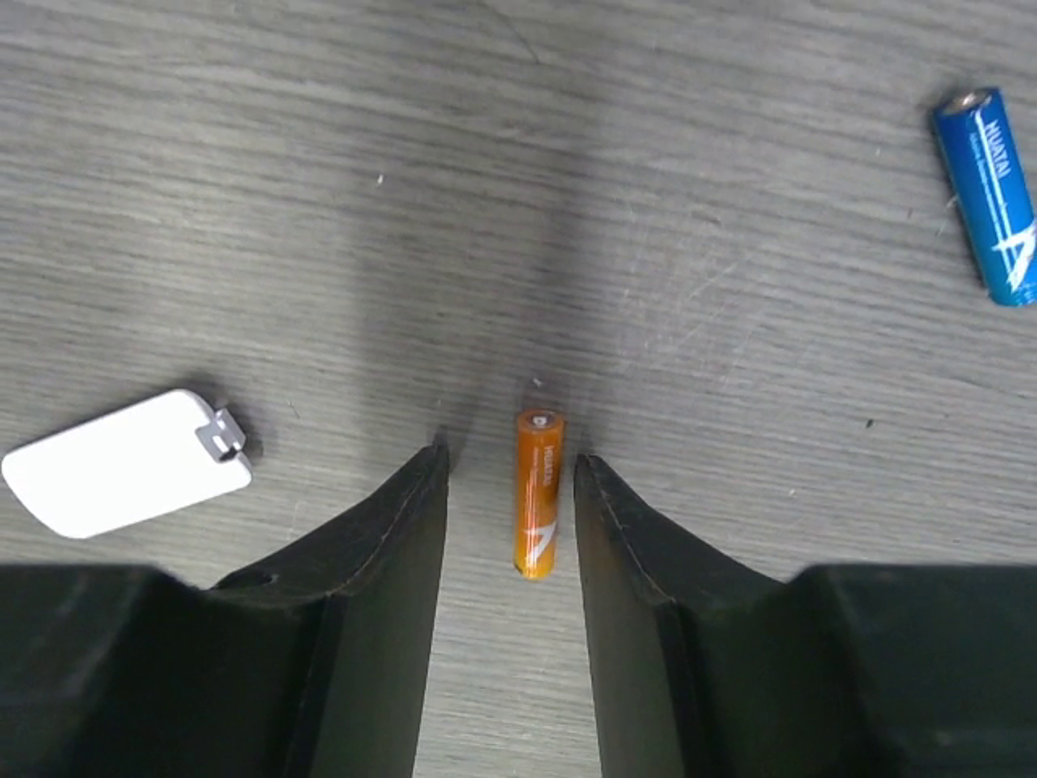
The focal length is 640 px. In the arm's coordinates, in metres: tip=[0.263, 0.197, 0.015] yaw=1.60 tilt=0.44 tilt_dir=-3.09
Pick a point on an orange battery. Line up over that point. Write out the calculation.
Orange battery: at (538, 428)
Spot straight below the gripper: (509, 465)
Error right in the picture: about 0.006 m
Error up in the picture: about 0.012 m
Picture right, in the arm's axes = (cos(yaw), sin(yaw)) = (cos(1.60), sin(1.60)) = (-0.029, 1.000)
Picture up, in the arm's axes = (-sin(yaw), cos(yaw)) = (-1.000, -0.029)
Move = error right * picture right + error up * picture up = 0.006 * (-0.029, 1.000) + 0.012 * (-1.000, -0.029) = (-0.012, 0.006) m
Target = tip + move = (0.263, 0.197) + (-0.012, 0.006) = (0.251, 0.203) m
Distance to move = sqrt((-0.012)^2 + 0.006^2) = 0.013 m
Lined up before moving (within 0.02 m)? 0.013 < 0.02, so yes
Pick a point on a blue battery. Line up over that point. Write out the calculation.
Blue battery: at (974, 133)
Spot straight below the gripper: (509, 465)
Error right in the picture: about 0.083 m
Error up in the picture: about 0.074 m
Picture right, in the arm's axes = (cos(yaw), sin(yaw)) = (cos(1.60), sin(1.60)) = (-0.029, 1.000)
Picture up, in the arm's axes = (-sin(yaw), cos(yaw)) = (-1.000, -0.029)
Move = error right * picture right + error up * picture up = 0.083 * (-0.029, 1.000) + 0.074 * (-1.000, -0.029) = (-0.076, 0.081) m
Target = tip + move = (0.263, 0.197) + (-0.076, 0.081) = (0.187, 0.278) m
Distance to move = sqrt((-0.076)^2 + 0.081^2) = 0.111 m
Lined up before moving (within 0.02 m)? 0.111 >= 0.02, so no
